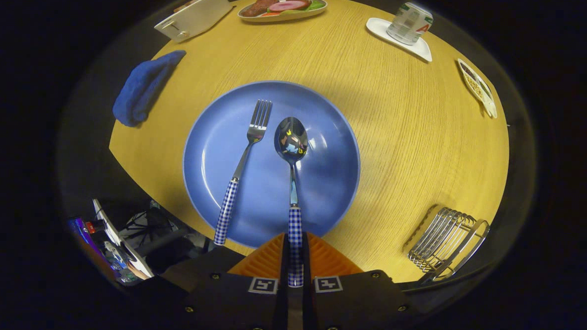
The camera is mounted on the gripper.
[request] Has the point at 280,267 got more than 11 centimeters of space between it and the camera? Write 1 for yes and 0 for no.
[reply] 0
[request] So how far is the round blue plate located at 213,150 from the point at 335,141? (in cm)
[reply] 15.1 centimeters.
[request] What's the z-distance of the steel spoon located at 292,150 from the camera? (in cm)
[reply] 17.0 centimeters.
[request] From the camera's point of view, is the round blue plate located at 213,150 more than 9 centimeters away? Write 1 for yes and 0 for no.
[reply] 1
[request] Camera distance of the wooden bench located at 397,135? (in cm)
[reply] 17.7 centimeters.
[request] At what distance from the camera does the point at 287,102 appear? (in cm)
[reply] 18.2 centimeters.
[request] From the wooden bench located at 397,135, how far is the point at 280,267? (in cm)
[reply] 20.8 centimeters.
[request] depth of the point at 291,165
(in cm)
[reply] 18.1 centimeters.
